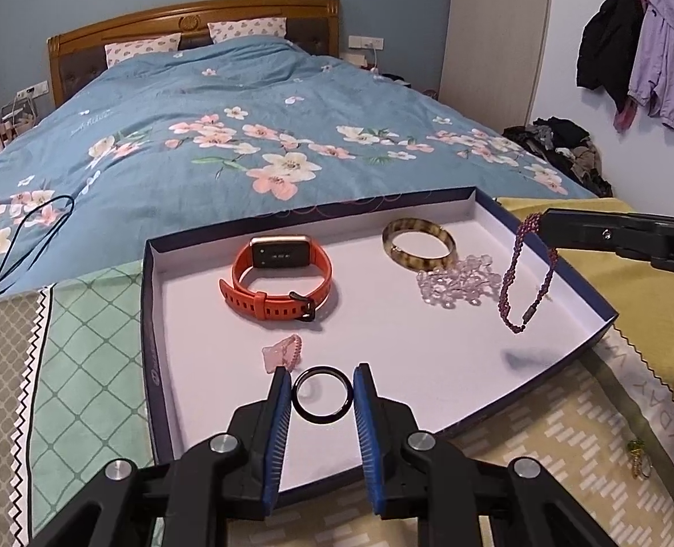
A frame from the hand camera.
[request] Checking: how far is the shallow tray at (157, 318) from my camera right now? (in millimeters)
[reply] 191 millimeters.
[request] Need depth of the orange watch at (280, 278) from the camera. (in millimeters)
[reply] 242 millimeters.
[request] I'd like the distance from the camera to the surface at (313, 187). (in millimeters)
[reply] 484 millimeters.
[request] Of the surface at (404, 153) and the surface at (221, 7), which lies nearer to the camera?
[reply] The surface at (404, 153).
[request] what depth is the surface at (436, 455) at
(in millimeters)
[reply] 71 millimeters.
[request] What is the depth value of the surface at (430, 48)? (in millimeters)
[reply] 2144 millimeters.
